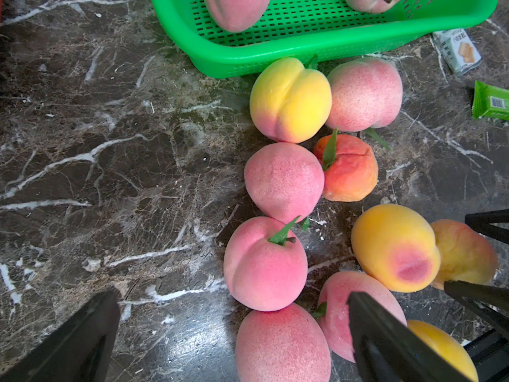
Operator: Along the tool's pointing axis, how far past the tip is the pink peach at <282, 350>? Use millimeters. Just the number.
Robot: 49
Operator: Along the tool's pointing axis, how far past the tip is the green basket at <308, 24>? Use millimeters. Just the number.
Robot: 304
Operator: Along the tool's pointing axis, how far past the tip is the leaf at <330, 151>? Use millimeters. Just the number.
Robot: 165
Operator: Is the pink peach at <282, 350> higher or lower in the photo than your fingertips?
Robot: lower
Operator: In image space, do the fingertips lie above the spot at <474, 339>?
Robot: yes
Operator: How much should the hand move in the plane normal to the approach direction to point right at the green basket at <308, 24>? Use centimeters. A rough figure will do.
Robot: 10 to the right, 10 up
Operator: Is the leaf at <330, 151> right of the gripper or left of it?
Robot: right
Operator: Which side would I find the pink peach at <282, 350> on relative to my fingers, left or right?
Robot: right
